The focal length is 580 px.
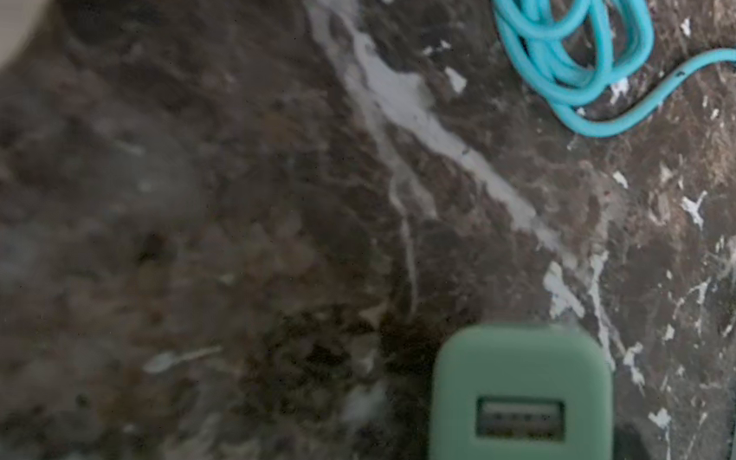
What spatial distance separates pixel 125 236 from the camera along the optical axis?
3.63 inches

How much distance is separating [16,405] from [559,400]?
0.070 metres

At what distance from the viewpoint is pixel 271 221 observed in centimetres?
10.1

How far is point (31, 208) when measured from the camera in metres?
0.086

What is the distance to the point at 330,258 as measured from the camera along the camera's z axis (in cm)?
10.8

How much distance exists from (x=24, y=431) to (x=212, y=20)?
5.5cm

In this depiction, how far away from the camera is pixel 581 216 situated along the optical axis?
138mm

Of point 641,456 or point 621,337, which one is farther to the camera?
point 621,337

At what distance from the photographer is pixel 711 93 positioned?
158mm

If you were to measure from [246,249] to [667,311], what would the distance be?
0.423 ft

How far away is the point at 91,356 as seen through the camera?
9.4 cm

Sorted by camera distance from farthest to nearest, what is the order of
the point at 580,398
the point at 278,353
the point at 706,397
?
the point at 706,397, the point at 278,353, the point at 580,398

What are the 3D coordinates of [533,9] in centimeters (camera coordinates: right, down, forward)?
(3.3, -4.1, 10.7)

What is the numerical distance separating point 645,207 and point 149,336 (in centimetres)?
12.1

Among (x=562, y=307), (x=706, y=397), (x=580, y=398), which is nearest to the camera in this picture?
(x=580, y=398)

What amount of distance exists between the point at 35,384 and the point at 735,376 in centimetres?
20.7

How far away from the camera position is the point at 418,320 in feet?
0.393

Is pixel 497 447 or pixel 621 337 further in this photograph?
pixel 621 337

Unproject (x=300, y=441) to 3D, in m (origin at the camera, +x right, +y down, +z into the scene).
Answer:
(-0.009, 0.033, 0.113)

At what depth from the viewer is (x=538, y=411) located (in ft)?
0.269

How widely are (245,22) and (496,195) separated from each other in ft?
0.196

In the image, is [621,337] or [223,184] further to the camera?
[621,337]

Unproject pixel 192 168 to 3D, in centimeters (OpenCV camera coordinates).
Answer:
(-2.4, -0.9, 9.4)
